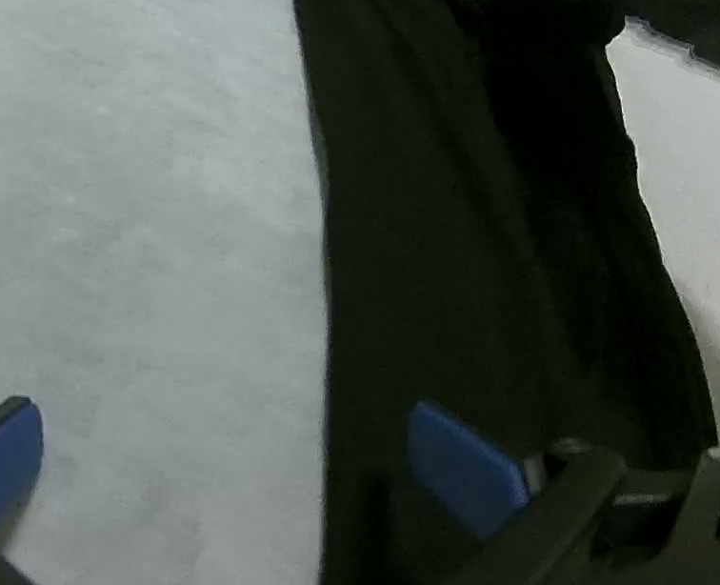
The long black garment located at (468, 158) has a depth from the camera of twenty-seven centimetres.
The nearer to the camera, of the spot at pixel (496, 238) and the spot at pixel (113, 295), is the spot at pixel (113, 295).
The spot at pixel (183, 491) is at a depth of sixteen centimetres.
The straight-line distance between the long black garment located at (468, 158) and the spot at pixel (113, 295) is fifteen centimetres.
